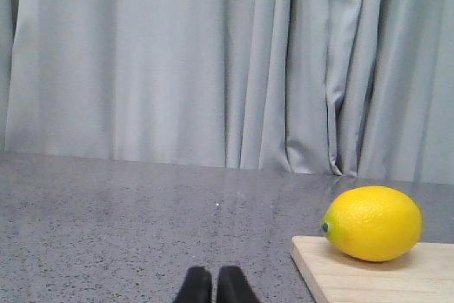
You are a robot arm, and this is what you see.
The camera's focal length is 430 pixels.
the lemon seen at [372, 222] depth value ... 14.0 inches
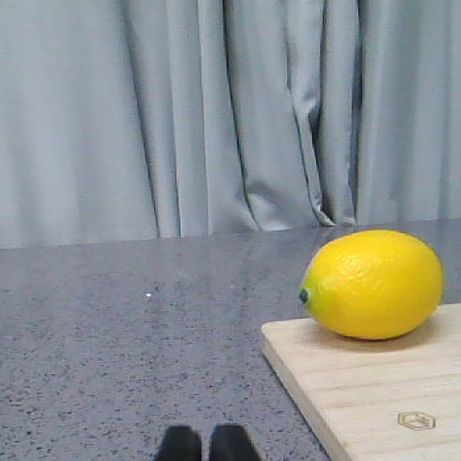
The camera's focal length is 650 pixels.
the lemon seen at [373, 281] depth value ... 14.1 inches
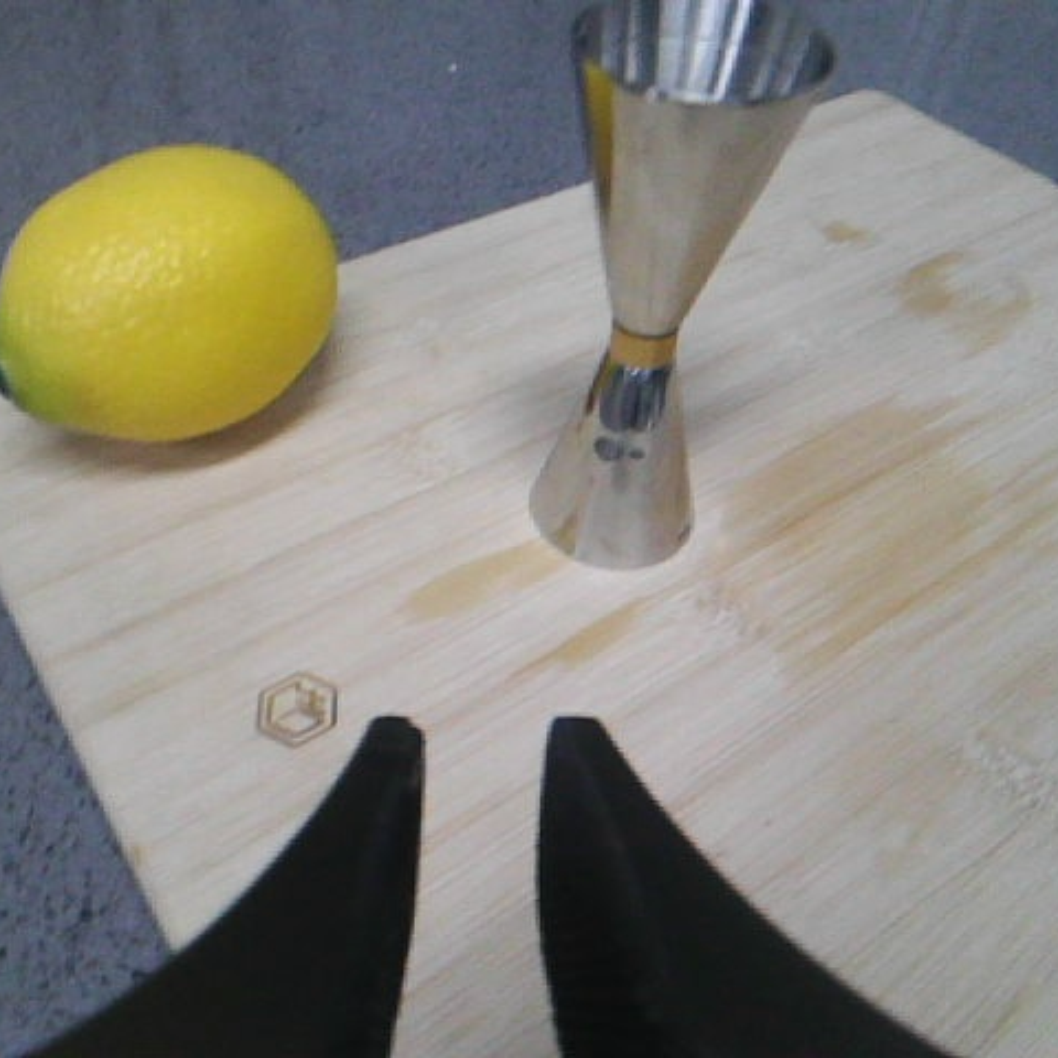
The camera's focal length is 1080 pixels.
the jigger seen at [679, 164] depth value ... 7.3 inches
